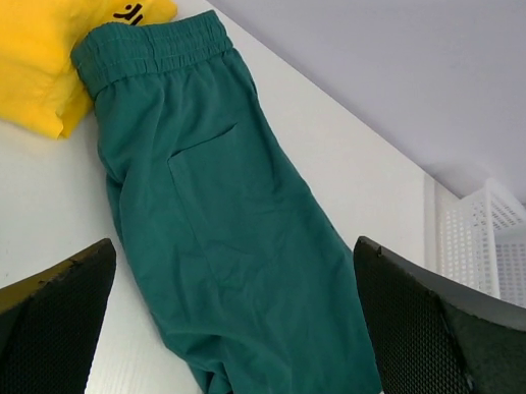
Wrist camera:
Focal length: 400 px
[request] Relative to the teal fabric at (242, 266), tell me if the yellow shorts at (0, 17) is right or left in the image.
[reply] Left.
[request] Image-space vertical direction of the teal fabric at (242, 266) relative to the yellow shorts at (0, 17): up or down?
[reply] Down.
